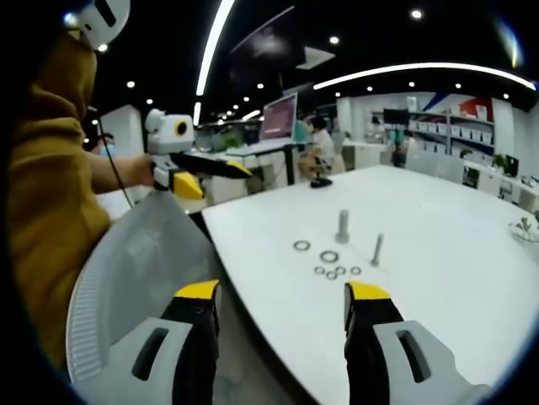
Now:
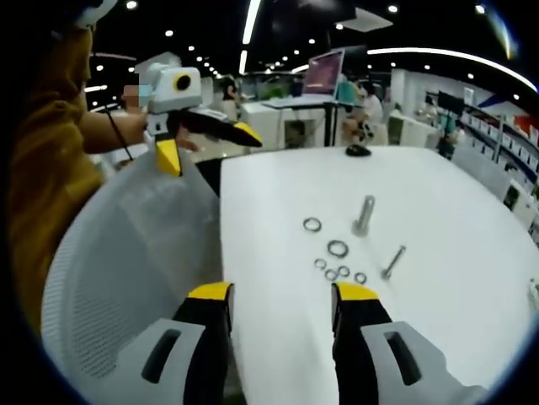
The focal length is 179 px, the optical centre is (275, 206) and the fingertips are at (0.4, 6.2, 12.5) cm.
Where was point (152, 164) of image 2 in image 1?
[160, 200]
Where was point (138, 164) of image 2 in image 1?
[147, 203]
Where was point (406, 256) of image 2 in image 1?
[386, 241]
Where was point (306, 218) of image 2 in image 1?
[294, 242]
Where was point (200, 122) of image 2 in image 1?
[196, 163]
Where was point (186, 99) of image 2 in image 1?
[184, 142]
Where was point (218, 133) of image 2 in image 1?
[213, 171]
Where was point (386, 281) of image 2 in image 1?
[377, 267]
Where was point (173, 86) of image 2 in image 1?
[175, 131]
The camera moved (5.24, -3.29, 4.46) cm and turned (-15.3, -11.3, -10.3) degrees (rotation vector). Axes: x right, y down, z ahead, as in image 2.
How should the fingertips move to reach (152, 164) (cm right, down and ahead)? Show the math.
Same point in image 1: (160, 200)
Lens distortion: too large to triangulate
Depth ≈ 22.9 cm
Right of the camera ≈ -19.6 cm
Down from the camera ≈ -6.6 cm
Offset = (right, down, depth) - fingertips = (-19.6, -6.6, 22.9) - (0.4, 6.2, 12.5) = (-20.0, -12.8, 10.4) cm
Is that point where the fingertips would close? no
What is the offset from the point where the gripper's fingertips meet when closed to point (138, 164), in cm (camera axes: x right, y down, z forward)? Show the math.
Same point in image 1: (147, 203)
Lens distortion: too large to triangulate
Depth ≈ 20.3 cm
Right of the camera ≈ -20.3 cm
Down from the camera ≈ -6.1 cm
Offset = (right, down, depth) - fingertips = (-20.3, -6.1, 20.3) - (0.4, 6.2, 12.5) = (-20.7, -12.3, 7.8) cm
Is that point where the fingertips would close? no
